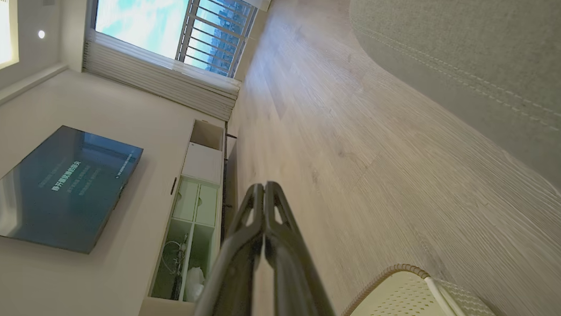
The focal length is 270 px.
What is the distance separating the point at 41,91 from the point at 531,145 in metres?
3.691

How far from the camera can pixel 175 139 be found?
288.3 cm

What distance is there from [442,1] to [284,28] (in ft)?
7.204

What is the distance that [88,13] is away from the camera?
9.522ft

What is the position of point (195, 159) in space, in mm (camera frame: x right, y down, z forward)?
(-708, 13, 2165)

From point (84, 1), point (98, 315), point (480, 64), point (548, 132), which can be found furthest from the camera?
point (84, 1)

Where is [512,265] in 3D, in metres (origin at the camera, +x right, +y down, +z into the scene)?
(0.360, 0.167, 0.431)

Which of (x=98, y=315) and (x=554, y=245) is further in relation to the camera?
(x=98, y=315)

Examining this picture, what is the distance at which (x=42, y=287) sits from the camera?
1286mm

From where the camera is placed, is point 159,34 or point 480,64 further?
point 159,34

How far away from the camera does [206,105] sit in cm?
366.1

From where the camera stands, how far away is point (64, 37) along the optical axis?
2943 mm

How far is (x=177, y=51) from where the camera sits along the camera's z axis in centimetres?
339.6

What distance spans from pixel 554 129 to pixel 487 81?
0.203 feet

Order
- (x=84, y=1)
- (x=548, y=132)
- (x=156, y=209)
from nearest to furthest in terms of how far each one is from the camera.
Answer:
(x=548, y=132) < (x=156, y=209) < (x=84, y=1)

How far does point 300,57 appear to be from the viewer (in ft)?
5.363

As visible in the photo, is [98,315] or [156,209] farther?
[156,209]

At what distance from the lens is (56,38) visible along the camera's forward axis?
288.4 cm

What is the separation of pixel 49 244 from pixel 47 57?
263.8 cm

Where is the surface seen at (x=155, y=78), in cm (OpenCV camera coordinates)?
(-166.3, -105.6, 338.2)

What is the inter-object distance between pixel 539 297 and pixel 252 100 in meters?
2.487

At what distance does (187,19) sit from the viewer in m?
3.213

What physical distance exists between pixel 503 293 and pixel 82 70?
4.243 metres
